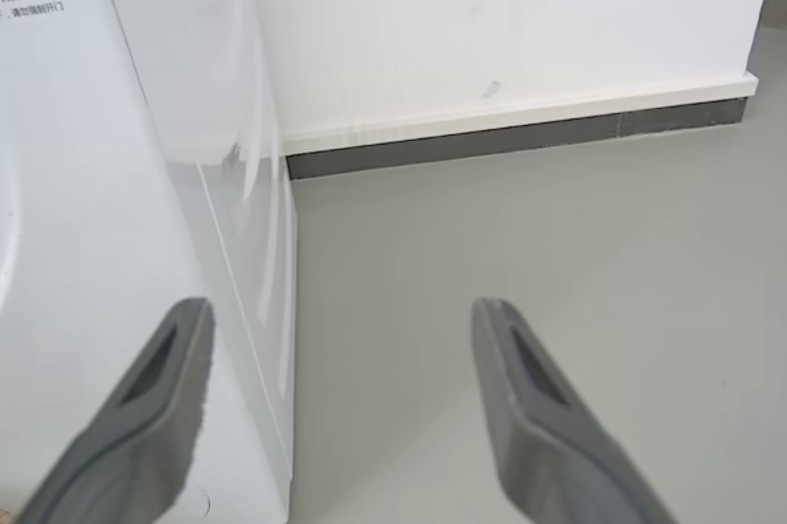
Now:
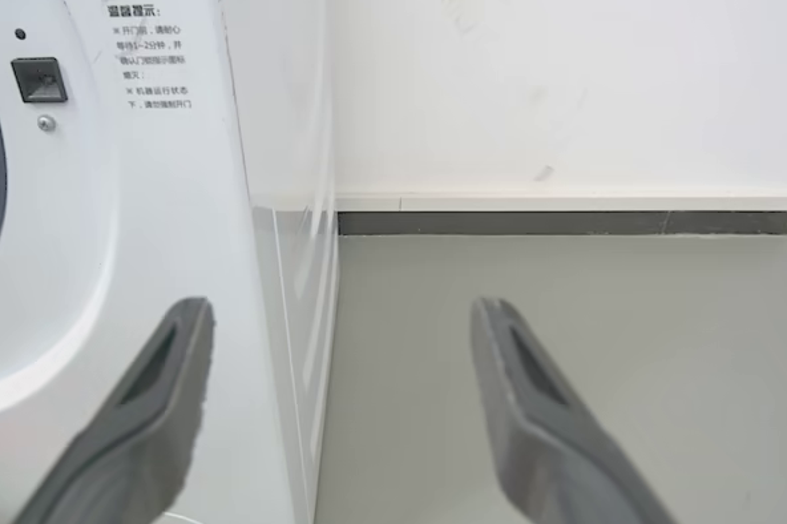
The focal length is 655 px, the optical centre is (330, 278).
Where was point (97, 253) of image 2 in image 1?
[2, 196]
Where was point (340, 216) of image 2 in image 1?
[291, 156]
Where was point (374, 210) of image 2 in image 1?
[328, 149]
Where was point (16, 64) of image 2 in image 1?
out of view
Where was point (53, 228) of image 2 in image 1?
out of view
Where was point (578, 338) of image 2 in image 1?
[542, 250]
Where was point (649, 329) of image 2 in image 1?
[611, 231]
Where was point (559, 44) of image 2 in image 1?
out of view
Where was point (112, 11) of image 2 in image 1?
out of view
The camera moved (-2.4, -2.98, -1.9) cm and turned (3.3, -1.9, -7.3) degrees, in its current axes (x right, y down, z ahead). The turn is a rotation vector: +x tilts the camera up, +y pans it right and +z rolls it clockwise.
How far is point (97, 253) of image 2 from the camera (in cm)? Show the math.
Same point in image 1: (2, 196)
Lens distortion: small
Corrected for the turn = (2, 196) rotated by (-3.3, 1.9, 7.3) degrees = (41, 196)
Disparity in y = 196 - 253 = -57 px
Pixels from centre = 196 - 278 = -82 px
Depth = (focal length * move down - pixels from centre * move ahead) / disparity = (655 * (-2.98) - (-82) * (-1.9)) / (-57) = (-1951.9 - 155.8) / (-57) = -2107.7 / (-57) = 37.0 cm
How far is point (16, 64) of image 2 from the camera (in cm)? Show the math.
Same point in image 1: out of view, so can't triangulate
Estimated depth: about 31.2 cm
